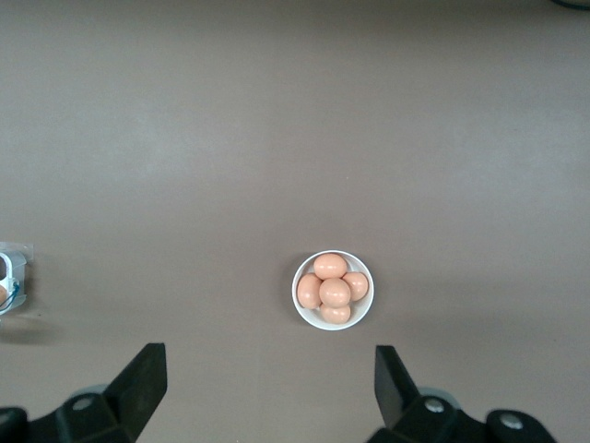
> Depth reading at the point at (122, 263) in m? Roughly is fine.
0.57 meters.
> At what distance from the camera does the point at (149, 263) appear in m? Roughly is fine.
0.57 meters.
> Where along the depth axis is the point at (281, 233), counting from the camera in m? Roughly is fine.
0.56 meters.
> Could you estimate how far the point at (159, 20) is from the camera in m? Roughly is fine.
0.54 meters.
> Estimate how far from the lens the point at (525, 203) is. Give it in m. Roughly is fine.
0.55 meters.
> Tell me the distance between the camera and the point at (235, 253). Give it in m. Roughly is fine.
0.57 meters.
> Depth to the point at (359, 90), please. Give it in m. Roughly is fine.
0.54 meters.
